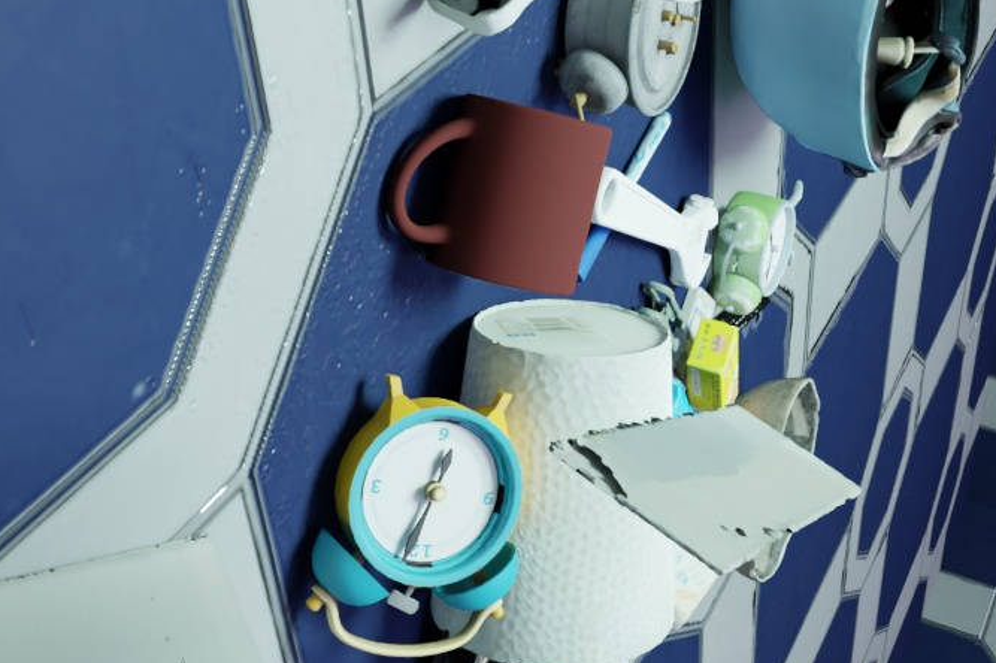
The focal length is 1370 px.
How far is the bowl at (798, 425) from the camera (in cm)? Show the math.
Edge pixels: (761, 383), (769, 579)
True span: about 16.8 cm
Span in pixels = sqrt((769 - 761)^2 + (579 - 383)^2) = 196 px
Depth = focal length * true span / span in pixels = 1370 * 16.8 / 196 = 117.4 cm
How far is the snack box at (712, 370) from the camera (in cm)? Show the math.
Edge pixels: (710, 318), (710, 411)
True span: about 7.2 cm
Span in pixels = 411 - 318 = 93 px
Depth = focal length * true span / span in pixels = 1370 * 7.2 / 93 = 106.1 cm
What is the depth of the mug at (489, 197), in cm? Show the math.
Edge pixels: (393, 174), (590, 222)
True span: about 9.6 cm
Span in pixels = sqrt((590 - 393)^2 + (222 - 174)^2) = 203 px
Depth = focal length * true span / span in pixels = 1370 * 9.6 / 203 = 64.8 cm
